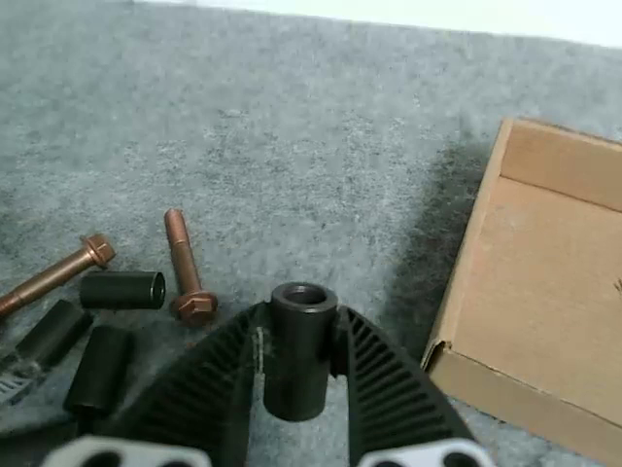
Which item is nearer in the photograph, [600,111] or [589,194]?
[589,194]

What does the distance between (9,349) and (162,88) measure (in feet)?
0.69

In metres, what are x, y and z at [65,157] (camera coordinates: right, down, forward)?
(-0.160, -0.048, 0.275)

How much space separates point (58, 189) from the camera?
0.841 ft

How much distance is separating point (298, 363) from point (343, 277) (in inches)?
4.05

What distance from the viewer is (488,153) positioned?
29.0cm

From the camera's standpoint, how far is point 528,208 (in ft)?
0.84

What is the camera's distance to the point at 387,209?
254 mm

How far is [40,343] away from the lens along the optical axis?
0.598 ft

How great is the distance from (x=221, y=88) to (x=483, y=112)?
19.4cm

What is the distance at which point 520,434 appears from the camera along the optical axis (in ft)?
0.58

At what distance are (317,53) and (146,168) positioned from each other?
178mm

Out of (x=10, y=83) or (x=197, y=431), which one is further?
(x=10, y=83)

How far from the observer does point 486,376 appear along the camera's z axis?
0.511ft

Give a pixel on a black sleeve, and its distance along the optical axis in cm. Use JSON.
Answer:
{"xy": [299, 355], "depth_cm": 12.0}

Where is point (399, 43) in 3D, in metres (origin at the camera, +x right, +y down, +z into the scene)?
(0.067, -0.165, 0.380)

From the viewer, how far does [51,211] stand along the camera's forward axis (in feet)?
0.81

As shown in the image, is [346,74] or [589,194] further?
[346,74]
